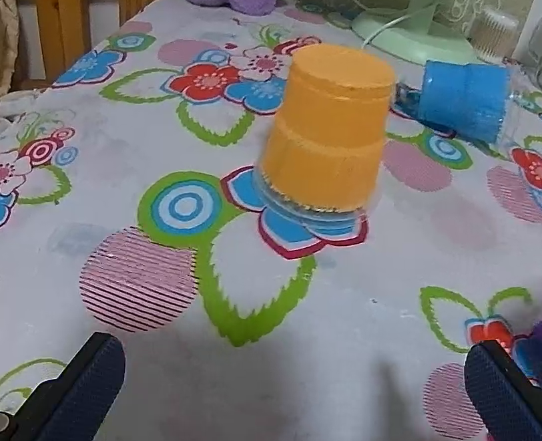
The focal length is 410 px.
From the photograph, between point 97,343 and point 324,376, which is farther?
point 324,376

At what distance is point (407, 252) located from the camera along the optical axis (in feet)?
0.712

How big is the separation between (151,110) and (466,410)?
27.2cm

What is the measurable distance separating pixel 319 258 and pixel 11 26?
0.666 m

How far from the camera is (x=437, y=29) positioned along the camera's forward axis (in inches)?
19.30

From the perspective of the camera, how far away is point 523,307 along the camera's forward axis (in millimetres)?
196

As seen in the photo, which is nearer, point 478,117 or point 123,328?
point 123,328

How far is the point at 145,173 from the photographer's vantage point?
0.236 metres

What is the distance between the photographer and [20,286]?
0.169 metres

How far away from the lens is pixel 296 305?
18.5 cm

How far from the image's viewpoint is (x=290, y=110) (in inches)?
7.74

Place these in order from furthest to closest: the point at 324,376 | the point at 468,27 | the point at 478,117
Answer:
1. the point at 468,27
2. the point at 478,117
3. the point at 324,376

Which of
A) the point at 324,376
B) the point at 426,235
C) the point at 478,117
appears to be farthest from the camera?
the point at 478,117

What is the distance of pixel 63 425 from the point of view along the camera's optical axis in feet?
0.249

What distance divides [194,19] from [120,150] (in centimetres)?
26.4

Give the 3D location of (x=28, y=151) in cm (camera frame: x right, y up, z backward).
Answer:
(-16.1, 4.5, -23.6)

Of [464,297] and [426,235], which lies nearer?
[464,297]

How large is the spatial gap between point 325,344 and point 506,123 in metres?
0.324

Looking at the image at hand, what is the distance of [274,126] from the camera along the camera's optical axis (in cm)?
21.2

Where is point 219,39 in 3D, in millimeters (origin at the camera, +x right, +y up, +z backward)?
(-55, 188, -397)

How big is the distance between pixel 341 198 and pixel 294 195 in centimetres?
2.5

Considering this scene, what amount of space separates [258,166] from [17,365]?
0.548 feet

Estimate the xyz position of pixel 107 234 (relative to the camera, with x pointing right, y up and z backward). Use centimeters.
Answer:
(-8.4, -0.7, -20.0)
